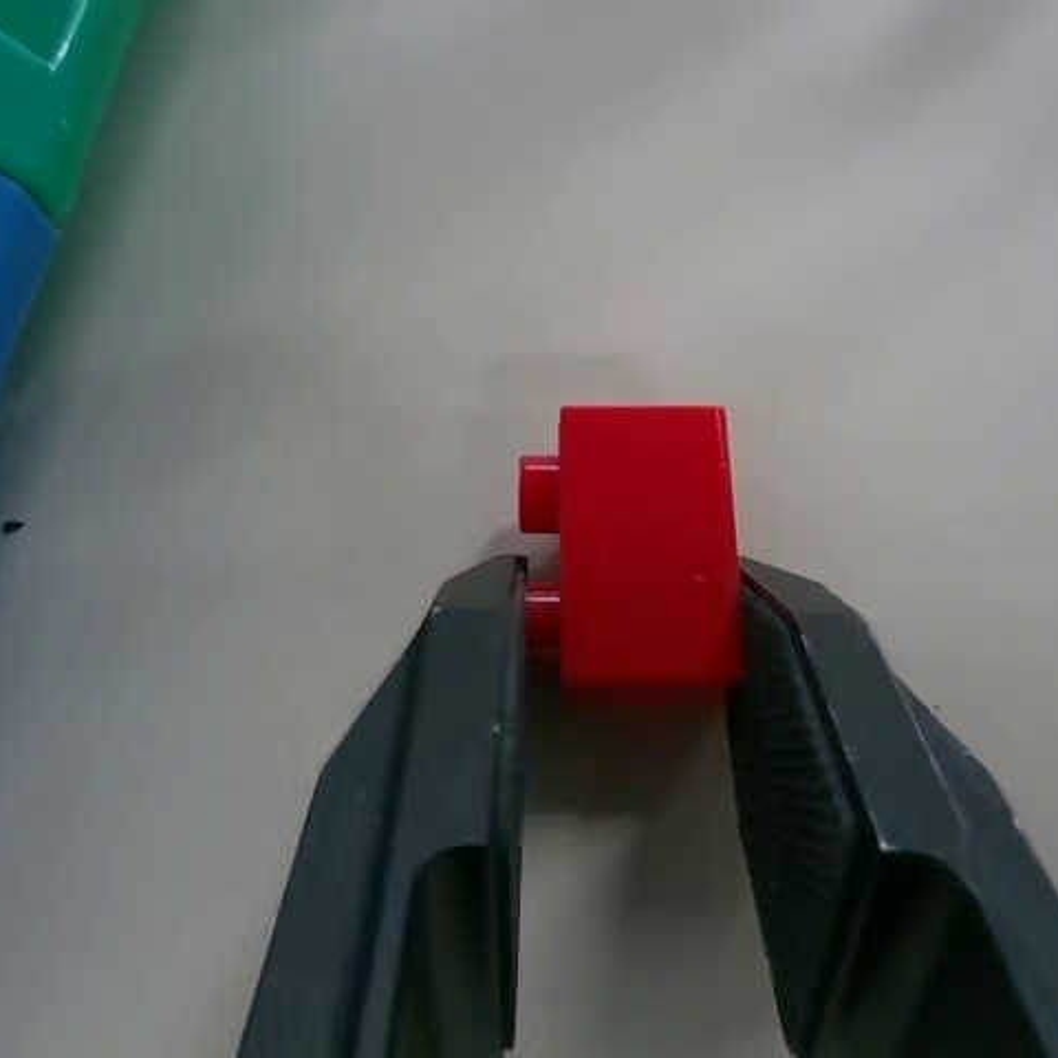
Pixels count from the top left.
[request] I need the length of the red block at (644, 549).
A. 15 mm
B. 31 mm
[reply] B. 31 mm
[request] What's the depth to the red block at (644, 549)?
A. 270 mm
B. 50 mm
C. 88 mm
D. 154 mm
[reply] C. 88 mm
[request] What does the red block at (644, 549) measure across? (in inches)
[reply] 0.7 in
